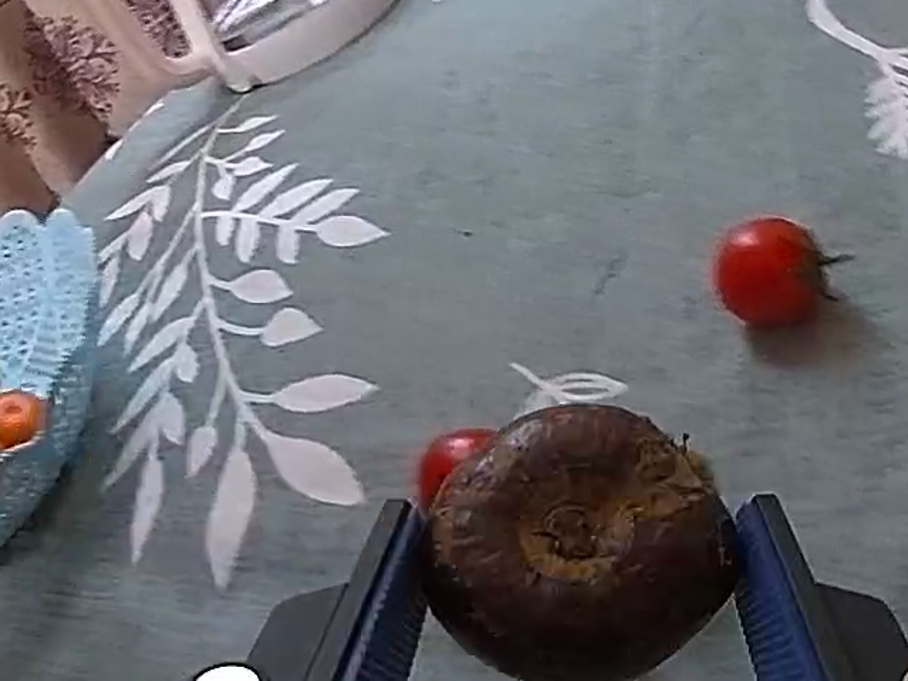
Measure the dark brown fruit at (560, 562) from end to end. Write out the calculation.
True size ≈ 3.9 cm
Edge pixels: (463, 646), (689, 453)
Apparent size = sqrt((689 - 463)^2 + (646 - 453)^2) = 297 px
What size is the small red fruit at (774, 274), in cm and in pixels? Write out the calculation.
True size ≈ 2.9 cm
Edge pixels: (717, 246), (821, 298)
Apparent size = sqrt((821 - 717)^2 + (298 - 246)^2) = 116 px
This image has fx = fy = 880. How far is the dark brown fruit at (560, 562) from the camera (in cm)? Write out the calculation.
Distance = focal length * true size / apparent size = 880 * 3.9 / 297 = 11.6 cm
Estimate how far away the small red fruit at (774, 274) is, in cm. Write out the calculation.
Distance = focal length * true size / apparent size = 880 * 2.9 / 116 = 22.0 cm
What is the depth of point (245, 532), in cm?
24.0
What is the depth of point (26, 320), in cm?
36.2
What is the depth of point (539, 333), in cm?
25.4
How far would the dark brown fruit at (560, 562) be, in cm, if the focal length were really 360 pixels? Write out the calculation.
Distance = focal length * true size / apparent size = 360 * 3.9 / 297 = 4.7 cm
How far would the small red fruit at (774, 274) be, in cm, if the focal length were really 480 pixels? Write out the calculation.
Distance = focal length * true size / apparent size = 480 * 2.9 / 116 = 12.0 cm
